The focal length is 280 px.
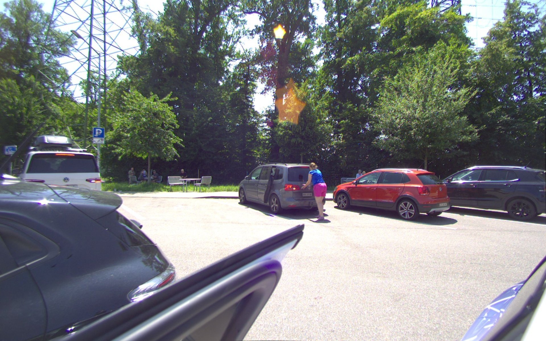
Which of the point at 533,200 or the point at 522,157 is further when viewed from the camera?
the point at 522,157

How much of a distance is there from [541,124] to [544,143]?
140 cm

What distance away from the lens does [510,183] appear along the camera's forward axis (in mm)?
8717

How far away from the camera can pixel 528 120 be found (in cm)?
2003

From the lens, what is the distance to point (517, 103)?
20136mm

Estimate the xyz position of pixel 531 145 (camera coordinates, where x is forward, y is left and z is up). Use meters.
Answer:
(20.45, -18.98, 1.56)

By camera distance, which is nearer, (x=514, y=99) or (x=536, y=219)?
(x=536, y=219)

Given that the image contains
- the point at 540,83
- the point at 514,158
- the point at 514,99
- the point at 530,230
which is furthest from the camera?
the point at 540,83

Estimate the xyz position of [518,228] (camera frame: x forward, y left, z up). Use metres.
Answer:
(7.10, -6.26, -1.47)

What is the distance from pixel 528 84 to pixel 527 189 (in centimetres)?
2051

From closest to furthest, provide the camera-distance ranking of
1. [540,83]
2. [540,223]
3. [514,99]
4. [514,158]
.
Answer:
[540,223]
[514,158]
[514,99]
[540,83]

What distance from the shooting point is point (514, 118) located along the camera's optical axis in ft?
62.6

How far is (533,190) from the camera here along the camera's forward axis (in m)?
8.19

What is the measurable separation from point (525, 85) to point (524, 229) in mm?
23295

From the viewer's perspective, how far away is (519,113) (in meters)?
20.0

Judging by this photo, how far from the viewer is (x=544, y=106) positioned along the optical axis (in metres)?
21.7

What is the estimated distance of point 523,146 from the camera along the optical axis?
1948cm

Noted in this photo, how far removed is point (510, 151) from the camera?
20.5 metres

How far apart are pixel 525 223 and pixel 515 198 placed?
129 centimetres

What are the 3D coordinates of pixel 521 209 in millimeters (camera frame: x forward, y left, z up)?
(8466, -7557, -1207)

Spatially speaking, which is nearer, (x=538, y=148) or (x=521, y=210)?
(x=521, y=210)

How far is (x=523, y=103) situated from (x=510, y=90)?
4.03ft

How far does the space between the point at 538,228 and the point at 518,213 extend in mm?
1667
